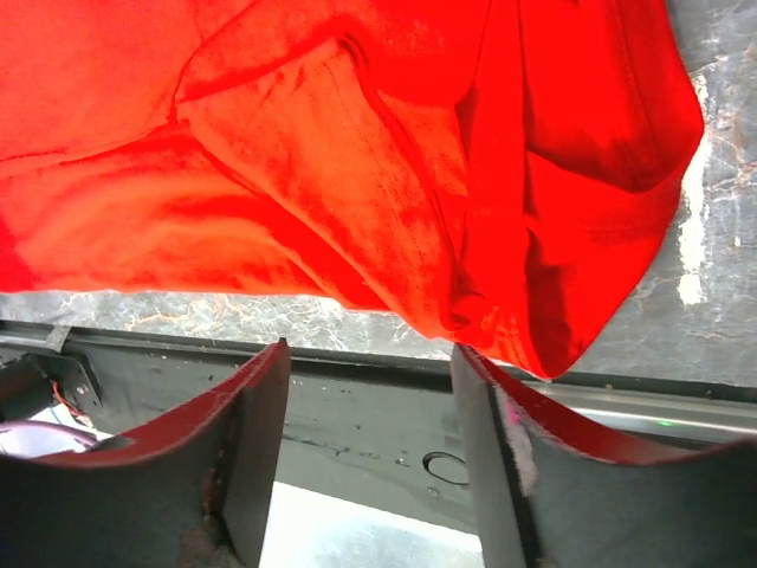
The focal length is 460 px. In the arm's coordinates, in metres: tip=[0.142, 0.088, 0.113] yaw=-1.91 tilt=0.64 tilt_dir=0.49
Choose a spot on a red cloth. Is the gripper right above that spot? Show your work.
Red cloth: pixel (458, 166)
Spot straight below the gripper: (461, 256)
Offset right in the image ≈ -0.005 m
Offset up in the image ≈ 0.042 m
Image right, in the arm's axes = (cos(yaw), sin(yaw)) = (cos(-1.91), sin(-1.91)) = (-0.333, -0.943)
Image up, in the arm's axes = (-sin(yaw), cos(yaw)) = (0.943, -0.333)
Move = offset right * image right + offset up * image up = -0.005 * (-0.333, -0.943) + 0.042 * (0.943, -0.333) = (0.041, -0.009) m
Goal = tip + move = (0.142, 0.088) + (0.041, -0.009) = (0.183, 0.079) m
Length of the move = sqrt(0.041^2 + (-0.009)^2) = 0.042 m
Lined up (within 0.02 m)? 0.042 >= 0.02, so no
